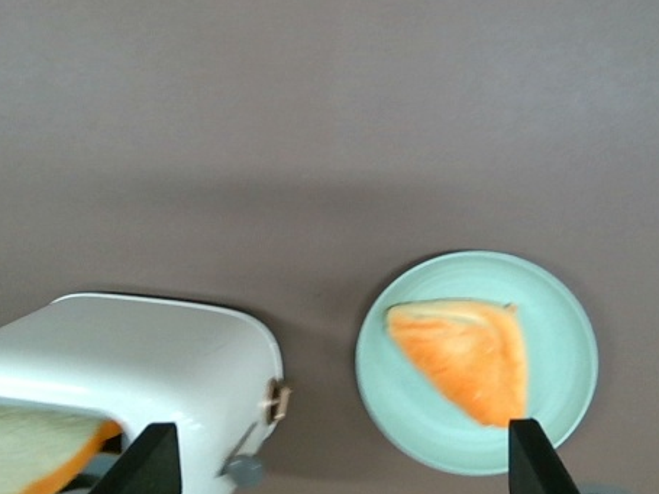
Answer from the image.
1. Could you check if point x=18, y=48 is closer to the camera than 70 centimeters? (yes/no)
Yes.
2. Depth to point x=206, y=236, please. Answer in cm.
51.6 centimeters.
3. Is point x=514, y=142 nearer to the camera than point x=129, y=302, or the other way round?
Point x=514, y=142.
4. Which is closer: point x=209, y=444, point x=81, y=296?
Point x=209, y=444.
5. Compute the depth of point x=643, y=410 in camera coordinates. Answer in cm.
46.6 centimeters.
